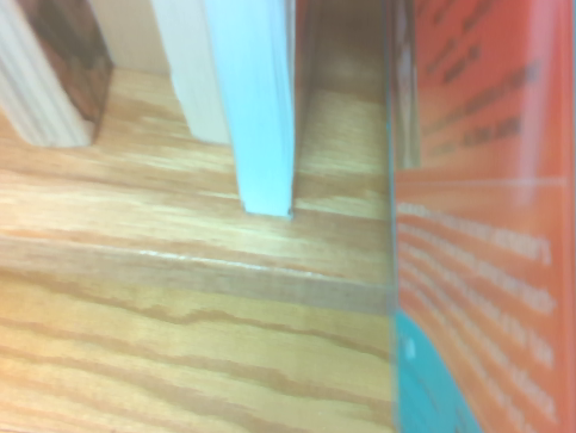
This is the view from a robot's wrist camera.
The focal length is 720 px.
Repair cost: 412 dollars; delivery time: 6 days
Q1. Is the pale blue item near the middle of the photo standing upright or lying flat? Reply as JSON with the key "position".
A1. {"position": "upright"}

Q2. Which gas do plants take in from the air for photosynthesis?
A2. Plants take in carbon dioxide for photosynthesis.

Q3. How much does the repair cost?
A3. 412 dollars

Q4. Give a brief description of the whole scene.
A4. Several books stand on a light wooden shelf, seen up close in a blurry photo. On the right is a large orange-red item with printed text and a teal patch near the bottom.

Q5. Given the spot at pixel <74, 155> and the pale blue book at pixel <243, 73>, return the one closer to the camera. Return JSON.
A5. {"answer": "pale blue book at pixel <243, 73>"}

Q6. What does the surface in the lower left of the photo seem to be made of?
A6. It seems to be made of wood, with a visible grain.

